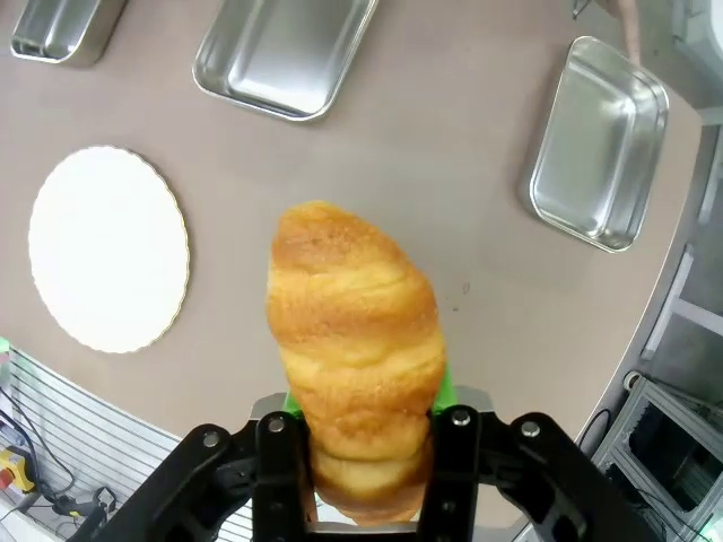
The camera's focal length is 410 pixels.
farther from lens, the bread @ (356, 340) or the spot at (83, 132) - The spot at (83, 132).
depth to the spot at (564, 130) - 349 mm.
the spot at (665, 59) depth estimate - 1068 mm.
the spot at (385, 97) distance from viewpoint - 347 mm.
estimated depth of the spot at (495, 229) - 371 mm.
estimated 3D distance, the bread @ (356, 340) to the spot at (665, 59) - 1729 mm.
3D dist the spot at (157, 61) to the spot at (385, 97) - 236 mm.
